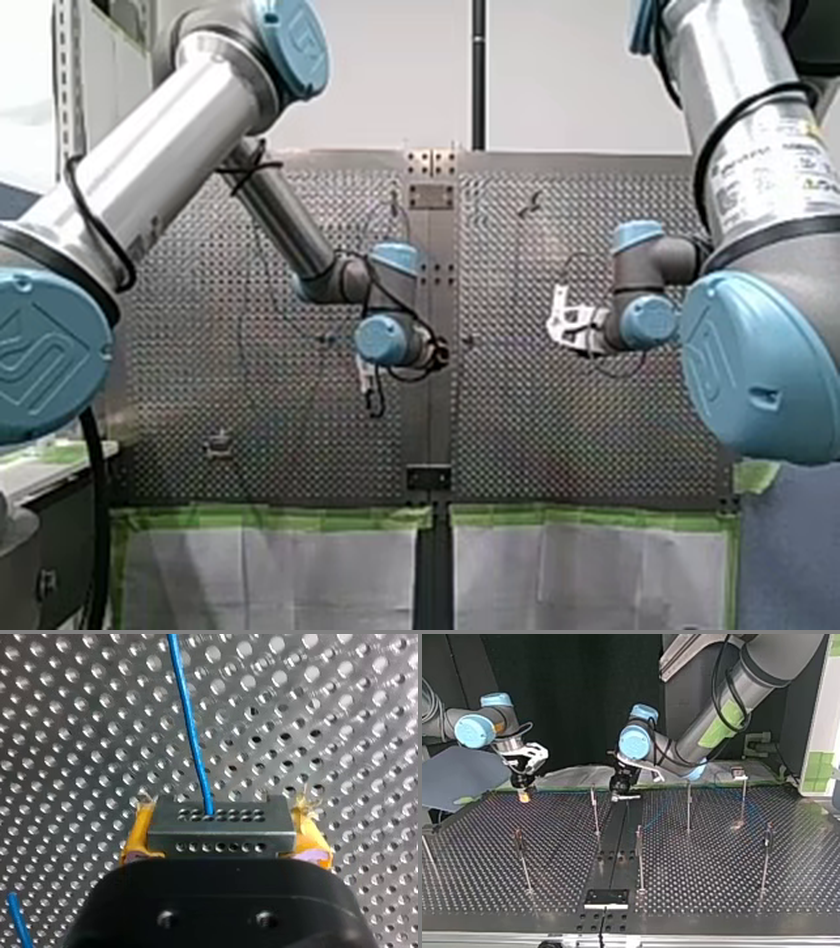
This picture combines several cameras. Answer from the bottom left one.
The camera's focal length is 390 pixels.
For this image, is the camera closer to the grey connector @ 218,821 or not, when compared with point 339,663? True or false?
true
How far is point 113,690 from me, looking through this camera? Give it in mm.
I'd estimate 278 millimeters.
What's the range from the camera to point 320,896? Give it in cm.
Estimated at 8 centimeters.
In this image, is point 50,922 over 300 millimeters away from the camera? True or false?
true
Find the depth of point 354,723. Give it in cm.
Looks like 25 centimeters.
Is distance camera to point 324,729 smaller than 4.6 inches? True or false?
false
